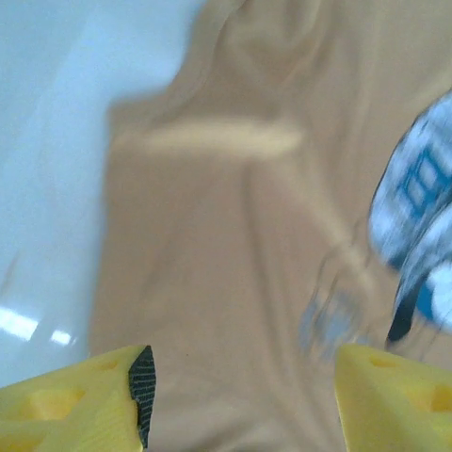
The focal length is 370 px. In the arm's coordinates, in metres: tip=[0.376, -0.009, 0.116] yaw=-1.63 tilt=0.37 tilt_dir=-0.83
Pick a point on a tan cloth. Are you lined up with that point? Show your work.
Tan cloth: at (219, 283)
Where the gripper would land: (190, 257)
Error right in the image ≈ 0.016 m
Error up in the image ≈ -0.015 m
Image right, in the arm's axes = (cos(yaw), sin(yaw)) = (cos(-1.63), sin(-1.63)) = (-0.059, -0.998)
Image up, in the arm's axes = (-sin(yaw), cos(yaw)) = (0.998, -0.059)
Move = error right · image right + error up · image up = 0.016 · (-0.059, -0.998) + (-0.015) · (0.998, -0.059) = (-0.016, -0.015) m
Goal = tip + move = (0.376, -0.009) + (-0.016, -0.015) = (0.360, -0.024) m
Length of the move = √((-0.016)² + (-0.015)²) = 0.022 m
Lined up (within 0.02 m)? 0.022 ≥ 0.02, so no
